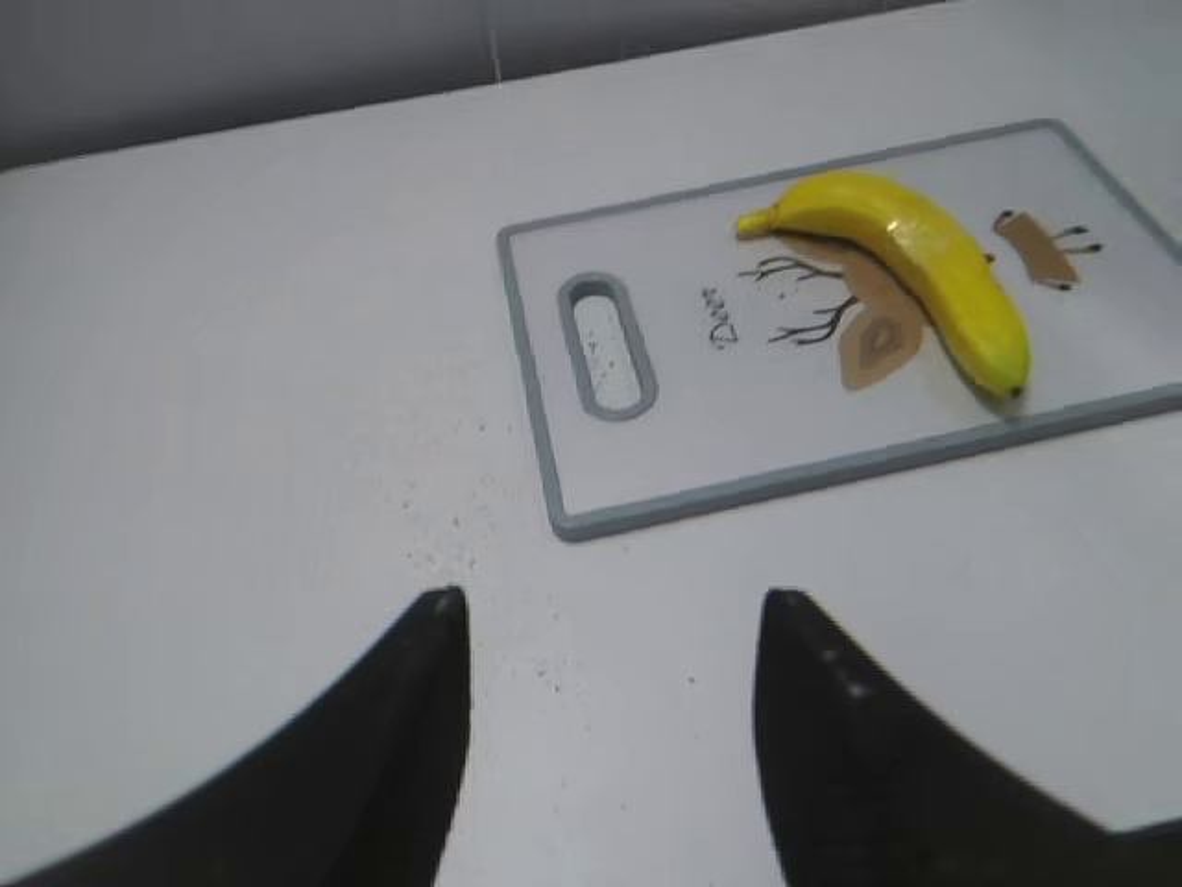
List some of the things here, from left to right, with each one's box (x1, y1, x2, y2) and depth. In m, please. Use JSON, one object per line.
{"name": "white cutting board", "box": [499, 120, 1182, 540], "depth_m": 0.453}
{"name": "yellow banana", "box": [737, 170, 1031, 399], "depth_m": 0.458}

